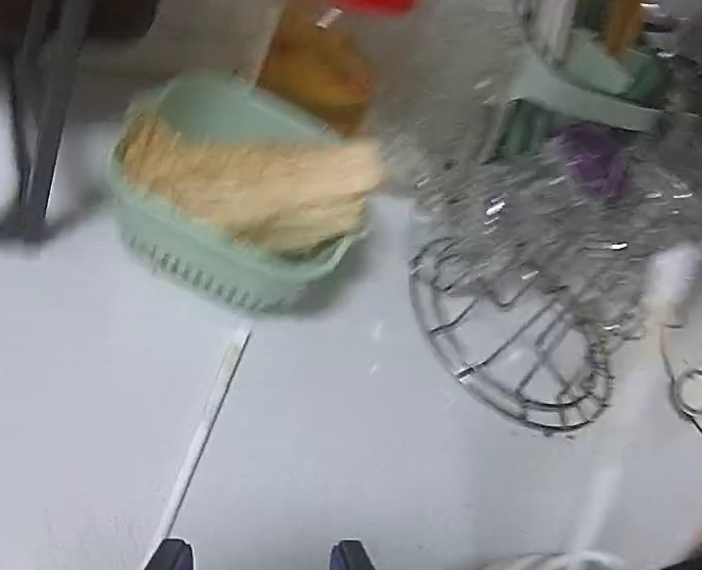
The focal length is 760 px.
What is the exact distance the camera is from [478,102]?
496 mm

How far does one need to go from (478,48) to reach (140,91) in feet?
0.779

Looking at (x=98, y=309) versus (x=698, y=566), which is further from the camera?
(x=98, y=309)

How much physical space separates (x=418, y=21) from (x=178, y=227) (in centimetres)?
22.8

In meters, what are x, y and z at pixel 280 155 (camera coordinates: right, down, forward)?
(-0.038, -0.072, 0.420)

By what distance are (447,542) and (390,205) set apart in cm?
26.1

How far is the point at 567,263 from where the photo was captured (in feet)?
1.718

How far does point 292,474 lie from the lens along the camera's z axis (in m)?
0.379

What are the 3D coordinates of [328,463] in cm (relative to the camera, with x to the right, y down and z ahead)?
(-1.1, 9.3, 39.4)

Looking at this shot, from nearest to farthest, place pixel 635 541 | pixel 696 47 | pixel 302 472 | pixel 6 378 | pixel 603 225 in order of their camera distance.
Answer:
1. pixel 6 378
2. pixel 302 472
3. pixel 635 541
4. pixel 603 225
5. pixel 696 47

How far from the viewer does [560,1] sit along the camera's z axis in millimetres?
480

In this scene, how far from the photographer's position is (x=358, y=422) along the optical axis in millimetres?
420

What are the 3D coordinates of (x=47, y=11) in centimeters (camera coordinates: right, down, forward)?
(-15.5, -15.0, 36.8)

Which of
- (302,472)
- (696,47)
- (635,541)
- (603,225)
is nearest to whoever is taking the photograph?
(302,472)

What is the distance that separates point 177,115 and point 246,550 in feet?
0.835

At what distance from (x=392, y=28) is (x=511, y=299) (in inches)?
8.29

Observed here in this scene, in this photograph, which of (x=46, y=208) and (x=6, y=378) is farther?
(x=46, y=208)

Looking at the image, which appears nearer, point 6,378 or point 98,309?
point 6,378

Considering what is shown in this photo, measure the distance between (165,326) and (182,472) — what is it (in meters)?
0.088

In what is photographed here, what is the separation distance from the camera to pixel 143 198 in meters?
0.373

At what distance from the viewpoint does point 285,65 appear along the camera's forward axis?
47.3cm

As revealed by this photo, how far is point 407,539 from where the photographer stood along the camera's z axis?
38.3 cm

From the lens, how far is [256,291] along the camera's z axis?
1.334 ft
